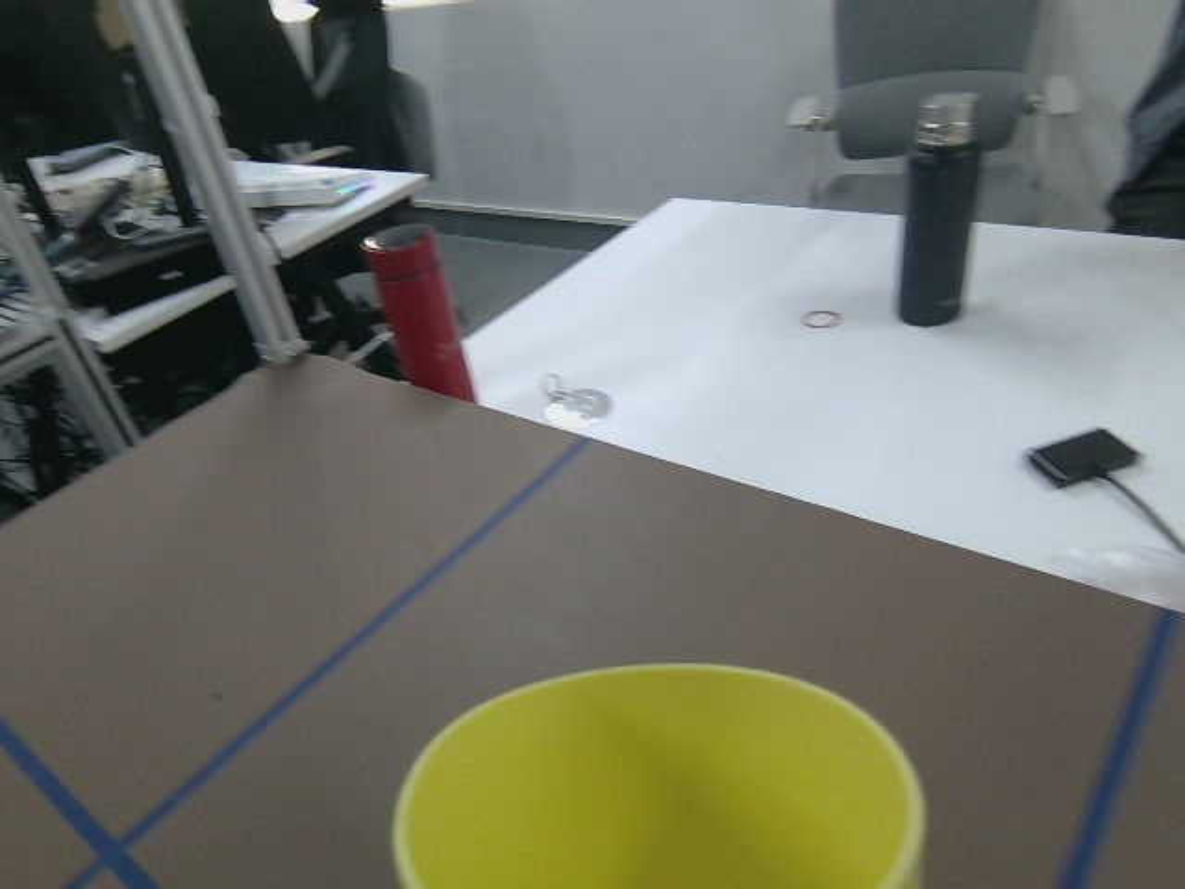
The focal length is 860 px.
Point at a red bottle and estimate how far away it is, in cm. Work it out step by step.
Location: (423, 315)
Edges: (392, 328), (455, 307)
Apparent span = √((455 − 392)² + (328 − 307)²) = 66 px
Real span ≈ 5.7 cm
Distance from the camera = focal length × real span / apparent span = 860 × 5.7 / 66 = 74.3 cm
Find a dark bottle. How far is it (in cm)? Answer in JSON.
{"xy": [935, 212], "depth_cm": 84.2}
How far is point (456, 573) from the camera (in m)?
0.55
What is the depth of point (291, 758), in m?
0.46
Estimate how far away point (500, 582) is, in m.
0.54
